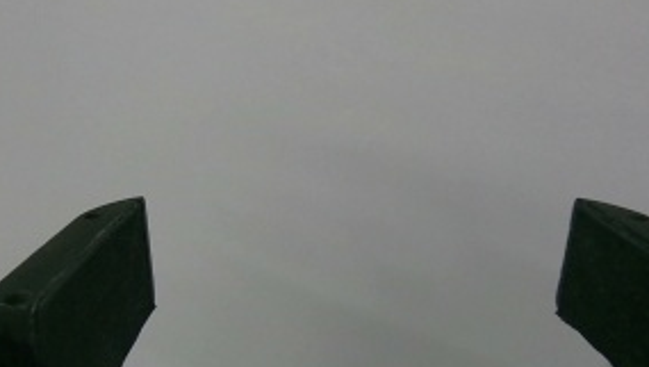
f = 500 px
Query: Guess how far the spot at (x=488, y=283) is from the lens. Answer in a sentence.
Result: Relative to the camera, the spot at (x=488, y=283) sits at a depth of 16.8 cm.
Query: Which is nearer in depth, the spot at (x=226, y=131) or the spot at (x=595, y=222)? Answer in a sentence.
Result: Out of the spot at (x=226, y=131) and the spot at (x=595, y=222), closest to the camera is the spot at (x=595, y=222).
Query: Along the viewing direction, how far away is the spot at (x=481, y=115)? Answer in a sentence.
Result: Measured from the camera, the spot at (x=481, y=115) is 22.0 cm away.
Query: distance camera the spot at (x=26, y=363)
Answer in a sentence.
Result: The spot at (x=26, y=363) is at a depth of 6.0 cm.
Query: what depth is the spot at (x=199, y=263) at
Answer in a sentence.
Result: Looking through the camera, the spot at (x=199, y=263) is about 17.1 cm away.
Query: Please report the distance between the lens and the spot at (x=363, y=363). Answer in a sentence.
Result: The picture puts the spot at (x=363, y=363) at a depth of 15.0 cm.
